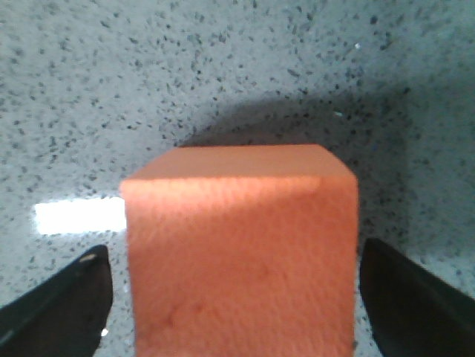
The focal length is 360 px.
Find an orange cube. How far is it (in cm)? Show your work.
Location: (241, 232)
Edge pixels: (128, 250), (355, 250)
Span in pixels = 355 - 128 = 227 px
Actual span ≈ 5.9 cm
Depth = focal length · actual span / span in pixels = 360 · 5.9 / 227 = 9.4 cm
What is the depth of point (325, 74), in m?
0.15
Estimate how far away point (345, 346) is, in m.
0.10
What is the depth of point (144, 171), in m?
0.10
